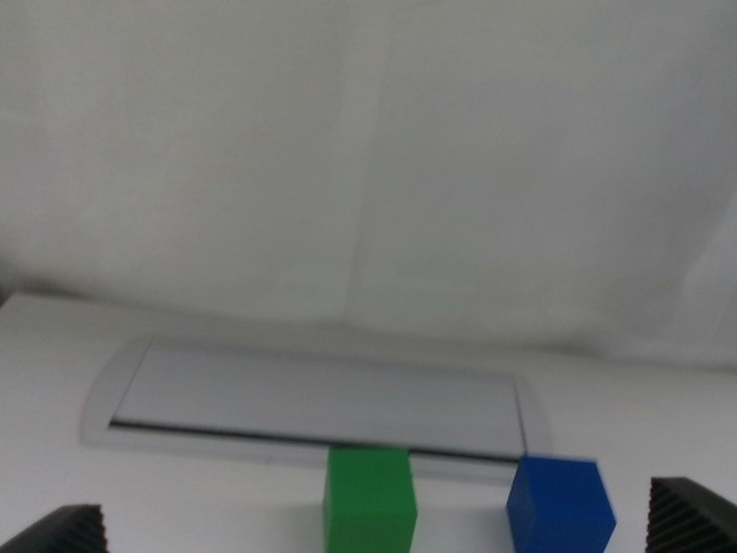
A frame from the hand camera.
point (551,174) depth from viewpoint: 52.7 cm.
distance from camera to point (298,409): 51.7 cm.
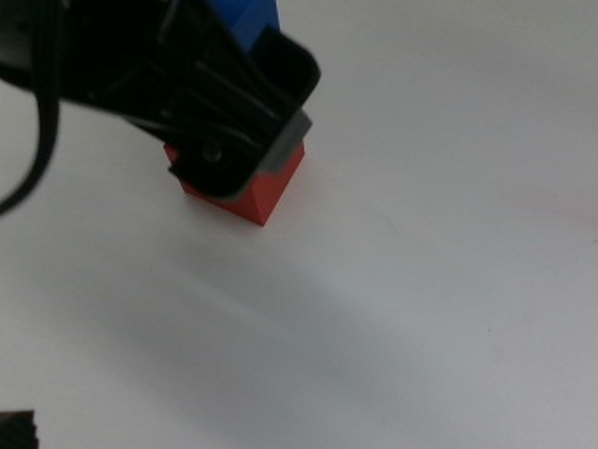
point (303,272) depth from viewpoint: 41.7 cm.
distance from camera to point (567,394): 38.3 cm.
